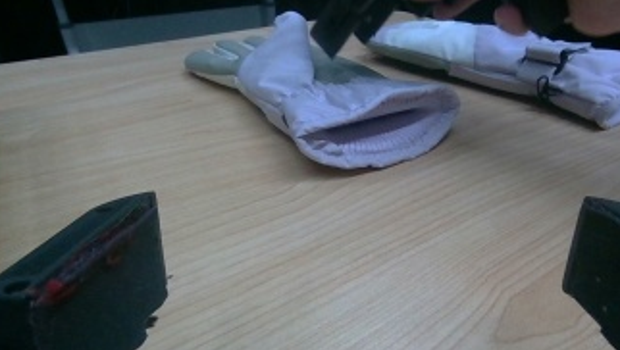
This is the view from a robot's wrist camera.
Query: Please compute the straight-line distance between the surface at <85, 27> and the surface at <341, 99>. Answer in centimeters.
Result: 113.6cm.
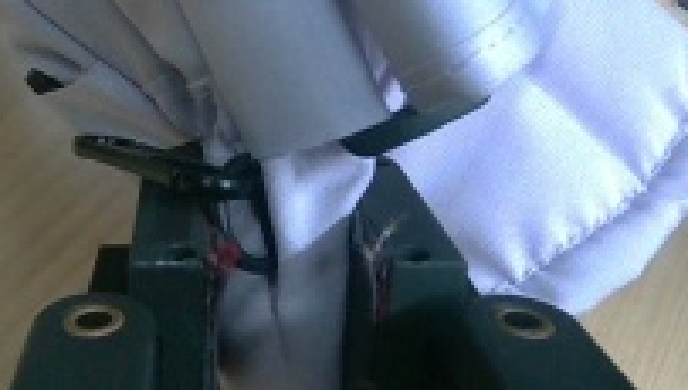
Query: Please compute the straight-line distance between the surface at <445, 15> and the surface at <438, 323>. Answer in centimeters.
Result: 3.3cm.
